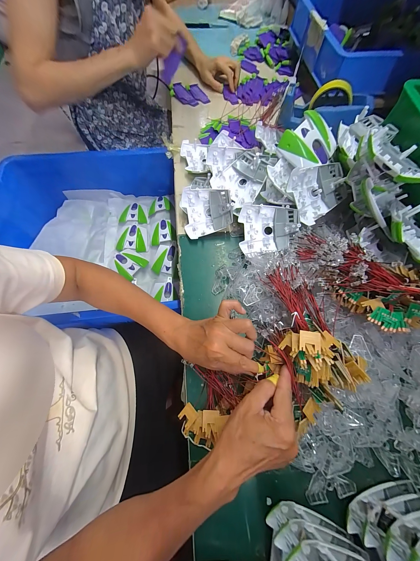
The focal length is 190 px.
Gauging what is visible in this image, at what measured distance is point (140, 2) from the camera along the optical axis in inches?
18.81

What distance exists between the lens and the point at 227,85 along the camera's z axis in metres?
0.606

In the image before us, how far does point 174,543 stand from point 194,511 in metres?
0.044

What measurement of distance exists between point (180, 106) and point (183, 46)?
117 millimetres

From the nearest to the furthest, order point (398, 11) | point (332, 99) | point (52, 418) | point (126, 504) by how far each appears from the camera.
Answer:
point (126, 504)
point (52, 418)
point (332, 99)
point (398, 11)

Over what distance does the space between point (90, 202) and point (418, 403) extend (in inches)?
37.48

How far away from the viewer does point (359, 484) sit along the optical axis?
0.860 ft

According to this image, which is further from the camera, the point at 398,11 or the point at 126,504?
the point at 398,11

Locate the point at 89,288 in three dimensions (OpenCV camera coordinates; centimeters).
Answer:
(-20.1, 1.3, 32.0)

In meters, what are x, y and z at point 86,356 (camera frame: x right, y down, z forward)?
(-0.232, 0.143, 0.363)

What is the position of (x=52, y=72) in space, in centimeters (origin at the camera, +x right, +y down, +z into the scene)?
(-31.4, -41.3, 38.3)

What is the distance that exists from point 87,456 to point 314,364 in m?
0.366

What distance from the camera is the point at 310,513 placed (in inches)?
9.54

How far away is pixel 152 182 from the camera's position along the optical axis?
2.218 ft

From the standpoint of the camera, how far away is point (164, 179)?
2.188ft

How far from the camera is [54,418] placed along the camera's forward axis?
274mm

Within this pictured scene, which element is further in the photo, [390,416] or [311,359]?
[390,416]

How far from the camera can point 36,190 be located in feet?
2.043

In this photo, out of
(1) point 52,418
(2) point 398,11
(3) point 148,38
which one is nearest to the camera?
(1) point 52,418

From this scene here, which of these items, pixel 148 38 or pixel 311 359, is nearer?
pixel 311 359

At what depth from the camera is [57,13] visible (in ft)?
1.322

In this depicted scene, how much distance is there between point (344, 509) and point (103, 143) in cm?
96.6

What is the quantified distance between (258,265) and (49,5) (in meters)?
0.653
